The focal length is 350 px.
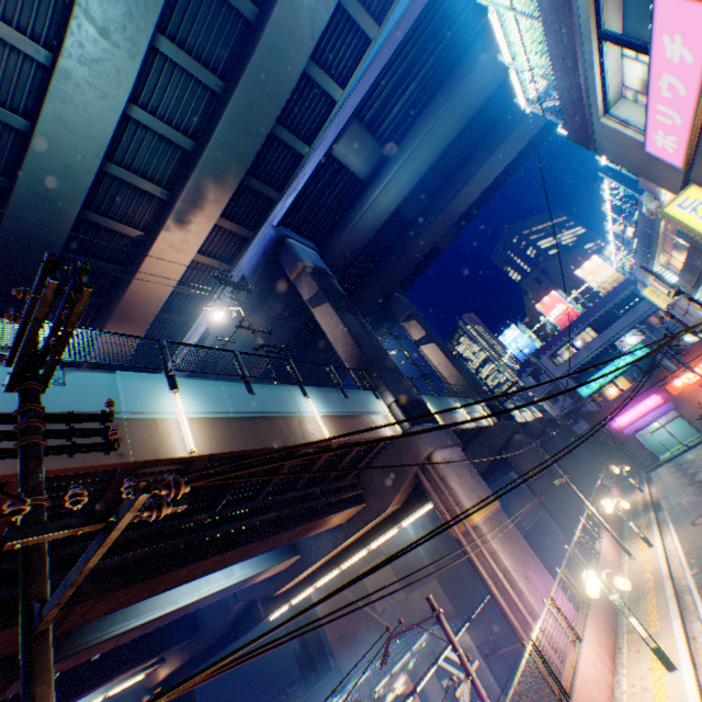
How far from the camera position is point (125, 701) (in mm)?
33562

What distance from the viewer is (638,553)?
1630 cm

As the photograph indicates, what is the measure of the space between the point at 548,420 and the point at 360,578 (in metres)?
54.3

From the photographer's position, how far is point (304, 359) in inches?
1430

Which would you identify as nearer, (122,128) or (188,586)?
(188,586)

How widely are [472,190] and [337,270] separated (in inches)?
510

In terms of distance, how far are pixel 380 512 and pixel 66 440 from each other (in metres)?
12.9

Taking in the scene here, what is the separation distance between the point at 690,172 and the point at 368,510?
1627cm

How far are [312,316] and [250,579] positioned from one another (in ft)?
71.0

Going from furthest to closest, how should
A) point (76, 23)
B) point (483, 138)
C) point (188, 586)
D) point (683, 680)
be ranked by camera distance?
point (483, 138), point (188, 586), point (76, 23), point (683, 680)

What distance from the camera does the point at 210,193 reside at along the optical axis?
58.2 feet

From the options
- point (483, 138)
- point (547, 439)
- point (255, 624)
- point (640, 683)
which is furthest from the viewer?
point (547, 439)

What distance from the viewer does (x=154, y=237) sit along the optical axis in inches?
727

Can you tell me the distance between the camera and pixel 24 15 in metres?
12.1

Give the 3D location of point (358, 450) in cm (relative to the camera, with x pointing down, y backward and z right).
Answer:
(455, -1608, 33)

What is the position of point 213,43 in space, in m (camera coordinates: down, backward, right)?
(-13.00, -14.84, -5.82)

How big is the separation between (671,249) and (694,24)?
73.7 feet

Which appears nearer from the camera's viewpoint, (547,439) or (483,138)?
(483,138)

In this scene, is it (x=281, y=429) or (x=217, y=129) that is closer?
(x=281, y=429)

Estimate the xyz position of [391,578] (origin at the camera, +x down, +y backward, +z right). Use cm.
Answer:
(1714, -2644, 302)

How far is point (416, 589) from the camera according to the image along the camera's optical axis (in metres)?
25.1

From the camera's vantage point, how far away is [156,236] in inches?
722

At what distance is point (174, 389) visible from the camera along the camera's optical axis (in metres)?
9.52
